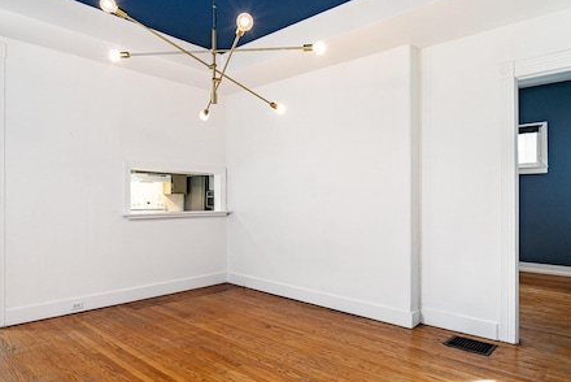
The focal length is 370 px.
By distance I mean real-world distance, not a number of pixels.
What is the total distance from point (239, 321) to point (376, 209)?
182 centimetres

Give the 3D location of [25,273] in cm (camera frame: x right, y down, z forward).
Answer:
(-260, 83, 362)

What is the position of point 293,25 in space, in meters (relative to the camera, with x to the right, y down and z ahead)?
(0.08, -1.72, 4.00)

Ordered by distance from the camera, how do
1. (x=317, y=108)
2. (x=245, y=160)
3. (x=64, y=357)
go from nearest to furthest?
(x=64, y=357) < (x=317, y=108) < (x=245, y=160)

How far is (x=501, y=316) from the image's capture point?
3.19 meters

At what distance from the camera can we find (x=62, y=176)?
391cm

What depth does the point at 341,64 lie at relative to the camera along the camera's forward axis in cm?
419

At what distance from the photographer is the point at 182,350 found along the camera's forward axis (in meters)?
3.00

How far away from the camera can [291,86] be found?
4694 mm

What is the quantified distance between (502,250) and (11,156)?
15.1 feet

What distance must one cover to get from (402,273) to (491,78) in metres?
1.92

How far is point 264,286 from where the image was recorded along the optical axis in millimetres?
4949

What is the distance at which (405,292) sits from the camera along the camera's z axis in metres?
3.62

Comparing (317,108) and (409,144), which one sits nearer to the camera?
(409,144)

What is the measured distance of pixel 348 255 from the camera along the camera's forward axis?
13.5 ft

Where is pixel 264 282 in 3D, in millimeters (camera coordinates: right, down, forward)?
(-293, 1241, 4956)

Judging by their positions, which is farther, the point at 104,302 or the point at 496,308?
the point at 104,302

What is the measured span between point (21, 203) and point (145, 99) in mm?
1817

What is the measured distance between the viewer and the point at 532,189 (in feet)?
20.0

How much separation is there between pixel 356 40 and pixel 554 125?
13.5 ft

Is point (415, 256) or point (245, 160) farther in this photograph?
point (245, 160)

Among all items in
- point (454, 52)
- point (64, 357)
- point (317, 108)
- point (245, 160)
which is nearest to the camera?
point (64, 357)

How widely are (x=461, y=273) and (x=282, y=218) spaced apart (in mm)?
2187
